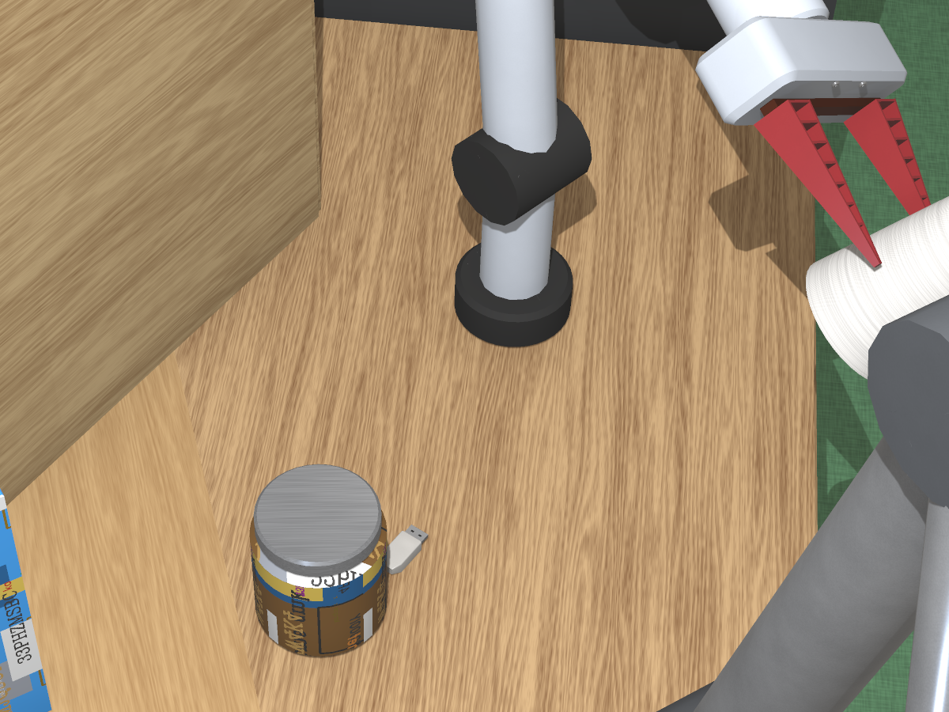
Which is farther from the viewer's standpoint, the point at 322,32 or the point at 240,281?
the point at 322,32

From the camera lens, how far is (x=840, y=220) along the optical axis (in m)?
1.19

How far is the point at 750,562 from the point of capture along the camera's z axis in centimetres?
143.9

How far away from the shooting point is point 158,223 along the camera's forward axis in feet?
4.75

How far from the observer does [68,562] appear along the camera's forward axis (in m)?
1.42

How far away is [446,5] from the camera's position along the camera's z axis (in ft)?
5.87

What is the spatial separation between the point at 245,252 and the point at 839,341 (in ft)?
1.71

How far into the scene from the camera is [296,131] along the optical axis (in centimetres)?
155.1

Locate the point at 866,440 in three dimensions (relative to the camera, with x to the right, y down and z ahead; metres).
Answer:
(0.455, 0.098, 2.478)

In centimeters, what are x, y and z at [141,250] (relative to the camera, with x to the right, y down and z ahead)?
(-22.6, -7.1, 144.5)

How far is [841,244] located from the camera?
2.69 metres

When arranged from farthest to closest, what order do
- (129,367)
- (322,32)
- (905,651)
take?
(905,651) → (322,32) → (129,367)

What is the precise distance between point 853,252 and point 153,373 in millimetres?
550

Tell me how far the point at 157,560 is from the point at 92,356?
0.485ft

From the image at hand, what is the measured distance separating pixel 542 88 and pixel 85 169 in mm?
302

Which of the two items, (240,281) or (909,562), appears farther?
(240,281)

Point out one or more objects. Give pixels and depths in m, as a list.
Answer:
- jar (319, 560): 1.305 m

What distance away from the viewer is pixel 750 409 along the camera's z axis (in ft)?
5.01
